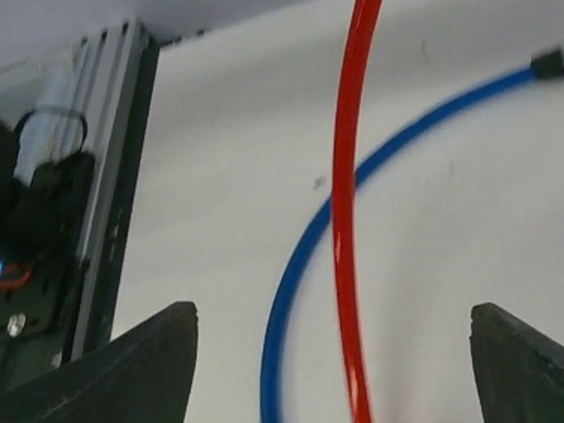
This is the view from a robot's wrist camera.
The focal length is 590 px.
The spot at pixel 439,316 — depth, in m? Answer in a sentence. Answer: The estimated depth of the spot at pixel 439,316 from the camera is 0.378 m.
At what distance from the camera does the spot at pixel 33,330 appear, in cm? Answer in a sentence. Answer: The camera is separated from the spot at pixel 33,330 by 50.6 cm.
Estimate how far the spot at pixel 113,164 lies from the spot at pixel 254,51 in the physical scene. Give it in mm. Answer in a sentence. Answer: distance from the spot at pixel 254,51 to the spot at pixel 113,164 is roughly 181 mm
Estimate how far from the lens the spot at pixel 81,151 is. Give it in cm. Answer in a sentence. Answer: In this image, the depth of the spot at pixel 81,151 is roughly 61.4 cm.
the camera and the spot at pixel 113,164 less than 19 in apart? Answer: no
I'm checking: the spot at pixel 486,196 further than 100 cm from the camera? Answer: no
